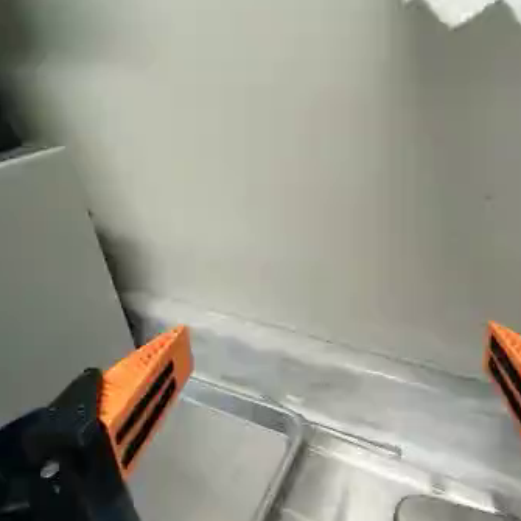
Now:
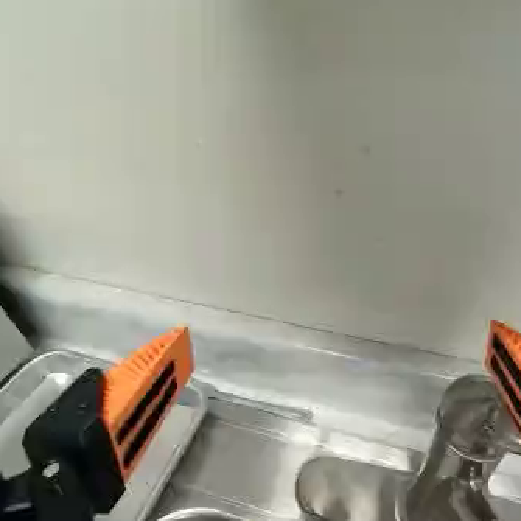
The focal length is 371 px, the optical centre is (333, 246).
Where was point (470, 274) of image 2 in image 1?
out of view
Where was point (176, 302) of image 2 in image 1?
[277, 329]
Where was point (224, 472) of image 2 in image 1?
[320, 499]
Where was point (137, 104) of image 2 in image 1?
[287, 156]
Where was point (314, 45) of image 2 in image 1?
[453, 114]
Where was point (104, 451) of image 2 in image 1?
on the gripper
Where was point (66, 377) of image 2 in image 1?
hidden
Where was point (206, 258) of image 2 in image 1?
[315, 290]
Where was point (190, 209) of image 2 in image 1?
[312, 245]
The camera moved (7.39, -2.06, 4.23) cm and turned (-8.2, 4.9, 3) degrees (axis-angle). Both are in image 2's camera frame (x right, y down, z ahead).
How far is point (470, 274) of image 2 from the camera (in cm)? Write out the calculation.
Match in image 1: out of view, so can't triangulate
Depth by eye ≈ 30.5 cm
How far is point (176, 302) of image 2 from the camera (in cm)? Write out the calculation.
Match in image 1: (277, 329)
Lens distortion: small
With the camera's turn undone = (277, 329) rotated by (8.2, -4.9, -3) degrees = (249, 279)
Shift in x = 249 − 176 = 73 px
Pixels from centre = 249 − 333 = -84 px
Depth = (focal length × move right − pixels from centre × move ahead) ÷ shift = (371 × 7.39 − (-84) × 4.23) ÷ 73 = (2741.69 − (-355.32)) ÷ 73 = 3097.01 ÷ 73 = 42.4 cm
